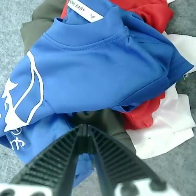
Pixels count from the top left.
The red shirt at <150, 12> or the blue shirt at <102, 69>, which one's closer? Reply in plain English.
Answer:
The blue shirt is closer.
depth check: pixel <108, 182> beyond the white shirt at <171, 127>?
Answer:
Nope.
Assess if pixel <21, 83> is at a larger distance from the camera than the olive shirt at <41, 21>.
Answer:
Nope.
the depth at pixel <161, 9>? A rough figure will do. Reply in plain English.
Answer:
I'd say 213 mm.
Any idea how far the white shirt at <171, 127> is from the blue shirt at <102, 69>? A rough figure will do. Reply in plain English.
Answer:
Looks like 108 mm.
What is the distance between the red shirt at <150, 12> and pixel <187, 26>, measured point to point? A rough figure will do. Reply in plain English.
Answer:
roughly 75 mm
Pick the nearer of pixel <123, 172> and pixel <37, 139>. Reply in plain English.
Answer:
Pixel <123, 172> is closer to the camera.
Give me the depth of pixel <90, 177>. A rough figure will do. Reply in plain English.
Answer:
Approximately 287 mm.
